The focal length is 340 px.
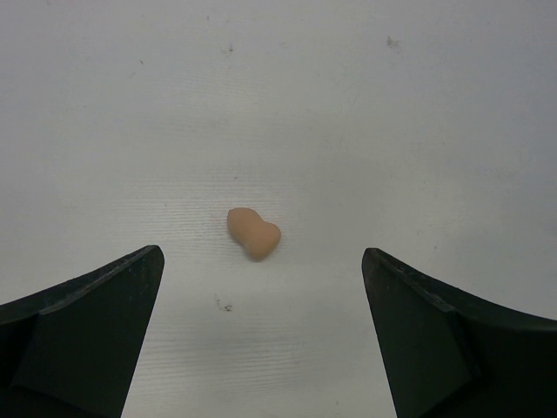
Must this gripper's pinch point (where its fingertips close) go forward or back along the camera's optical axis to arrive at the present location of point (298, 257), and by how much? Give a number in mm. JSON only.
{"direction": "forward", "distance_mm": 197}

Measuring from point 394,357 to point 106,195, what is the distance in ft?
0.995

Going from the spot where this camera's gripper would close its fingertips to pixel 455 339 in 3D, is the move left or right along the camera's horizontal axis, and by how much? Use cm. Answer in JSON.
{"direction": "right", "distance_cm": 4.5}

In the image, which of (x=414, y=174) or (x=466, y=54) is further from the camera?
(x=466, y=54)

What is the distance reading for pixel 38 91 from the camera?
1.092ft

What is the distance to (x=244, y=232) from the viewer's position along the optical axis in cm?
31.5

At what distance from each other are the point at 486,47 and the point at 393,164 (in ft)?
0.682

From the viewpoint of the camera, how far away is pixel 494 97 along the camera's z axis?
0.412 m

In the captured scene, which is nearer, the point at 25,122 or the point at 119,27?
the point at 25,122

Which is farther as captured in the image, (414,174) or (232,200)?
(414,174)

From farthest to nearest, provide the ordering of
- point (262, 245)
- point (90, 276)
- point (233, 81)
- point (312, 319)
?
point (233, 81), point (312, 319), point (262, 245), point (90, 276)

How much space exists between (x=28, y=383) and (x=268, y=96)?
1.124 ft

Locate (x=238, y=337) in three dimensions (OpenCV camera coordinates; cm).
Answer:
(-3.4, 11.8, 32.6)

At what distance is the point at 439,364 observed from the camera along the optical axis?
0.082 metres

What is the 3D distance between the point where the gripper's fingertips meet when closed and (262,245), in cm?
16.3

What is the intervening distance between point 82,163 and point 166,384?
0.225 m

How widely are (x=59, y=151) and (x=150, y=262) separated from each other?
0.858 ft

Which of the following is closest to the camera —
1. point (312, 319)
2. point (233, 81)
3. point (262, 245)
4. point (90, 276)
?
point (90, 276)

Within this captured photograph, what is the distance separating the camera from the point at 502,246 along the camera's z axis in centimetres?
38.3

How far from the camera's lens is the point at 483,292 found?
0.371 meters

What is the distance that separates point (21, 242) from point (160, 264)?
0.243 meters

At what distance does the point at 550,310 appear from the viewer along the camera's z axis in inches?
14.94

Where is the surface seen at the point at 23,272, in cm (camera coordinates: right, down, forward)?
(-23.0, 5.2, 30.7)

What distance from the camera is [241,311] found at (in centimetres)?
33.0

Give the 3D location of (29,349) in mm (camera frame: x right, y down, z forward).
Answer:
(-51, 28, 70)

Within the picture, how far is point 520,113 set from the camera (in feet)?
1.358

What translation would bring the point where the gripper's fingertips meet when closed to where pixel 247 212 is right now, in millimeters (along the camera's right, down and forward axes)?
(-20, -19, 174)
